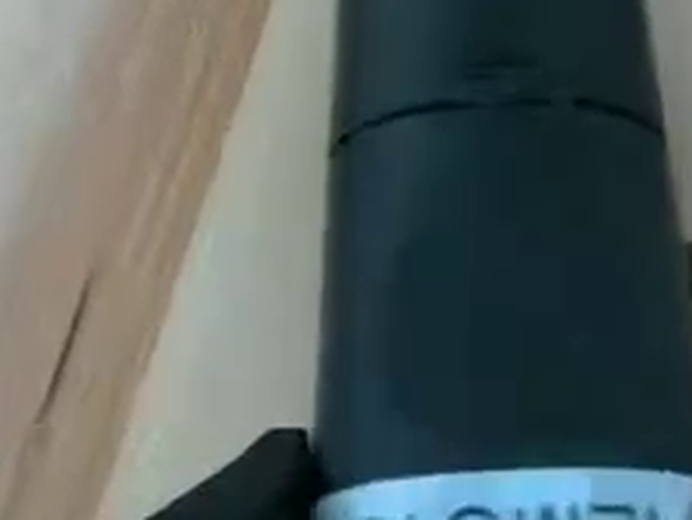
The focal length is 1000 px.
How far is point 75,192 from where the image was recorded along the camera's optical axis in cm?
13.2

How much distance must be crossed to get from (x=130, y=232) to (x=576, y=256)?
6.0 cm

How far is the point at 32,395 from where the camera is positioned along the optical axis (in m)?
0.12

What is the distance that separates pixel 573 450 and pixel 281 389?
0.04m

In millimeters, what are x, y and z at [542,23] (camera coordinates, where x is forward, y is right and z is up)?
(108, 22, 26)

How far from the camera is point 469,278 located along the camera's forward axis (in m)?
0.09

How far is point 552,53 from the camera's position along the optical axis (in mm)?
106

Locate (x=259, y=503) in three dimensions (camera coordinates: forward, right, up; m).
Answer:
(0.087, -0.007, -0.021)

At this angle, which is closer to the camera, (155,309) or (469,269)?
(469,269)

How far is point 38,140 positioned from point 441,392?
75 millimetres

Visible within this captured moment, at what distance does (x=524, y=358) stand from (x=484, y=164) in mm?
22

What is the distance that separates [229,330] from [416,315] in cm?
3.4

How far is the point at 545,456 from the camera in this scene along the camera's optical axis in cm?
8.2

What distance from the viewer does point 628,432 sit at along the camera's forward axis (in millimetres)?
84

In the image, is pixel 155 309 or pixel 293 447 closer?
pixel 293 447

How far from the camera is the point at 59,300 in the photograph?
0.405 feet

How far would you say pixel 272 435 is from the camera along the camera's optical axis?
4.18 inches

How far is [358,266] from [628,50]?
0.133ft

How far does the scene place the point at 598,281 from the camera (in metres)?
0.09

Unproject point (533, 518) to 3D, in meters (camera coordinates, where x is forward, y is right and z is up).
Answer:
(0.080, 0.015, -0.021)
